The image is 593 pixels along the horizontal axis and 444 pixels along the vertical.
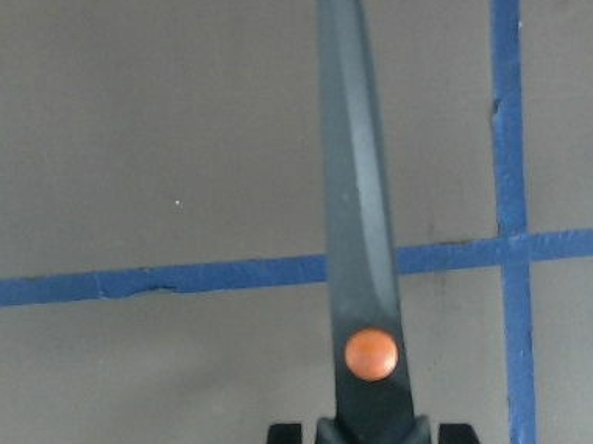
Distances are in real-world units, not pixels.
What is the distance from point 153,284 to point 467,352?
0.375 feet

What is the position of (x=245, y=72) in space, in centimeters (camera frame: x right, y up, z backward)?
(-1.7, 5.0, -24.5)

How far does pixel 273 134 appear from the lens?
24.7 cm

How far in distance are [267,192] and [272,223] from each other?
11mm

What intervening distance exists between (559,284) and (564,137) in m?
0.051

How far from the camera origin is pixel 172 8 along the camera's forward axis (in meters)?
0.243

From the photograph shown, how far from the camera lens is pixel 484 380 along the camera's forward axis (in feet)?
0.847

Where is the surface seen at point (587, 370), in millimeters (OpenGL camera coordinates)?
(105, -54, -256)

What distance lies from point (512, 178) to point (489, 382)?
74 mm

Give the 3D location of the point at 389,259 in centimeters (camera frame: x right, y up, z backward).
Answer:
(1.9, -0.8, -14.5)

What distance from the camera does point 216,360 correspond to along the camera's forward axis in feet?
0.843

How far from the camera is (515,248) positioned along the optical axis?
0.251 metres

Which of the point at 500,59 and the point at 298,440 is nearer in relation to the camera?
the point at 298,440

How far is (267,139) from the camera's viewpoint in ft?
0.812

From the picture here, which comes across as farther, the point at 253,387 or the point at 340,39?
the point at 253,387

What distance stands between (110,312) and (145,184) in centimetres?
4.7

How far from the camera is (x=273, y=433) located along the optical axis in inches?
6.03

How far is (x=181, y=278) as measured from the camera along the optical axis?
0.253 m

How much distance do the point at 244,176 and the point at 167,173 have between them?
0.026m

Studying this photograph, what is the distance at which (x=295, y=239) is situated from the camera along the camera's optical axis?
0.823 feet

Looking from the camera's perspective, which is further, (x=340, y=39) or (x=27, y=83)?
(x=27, y=83)
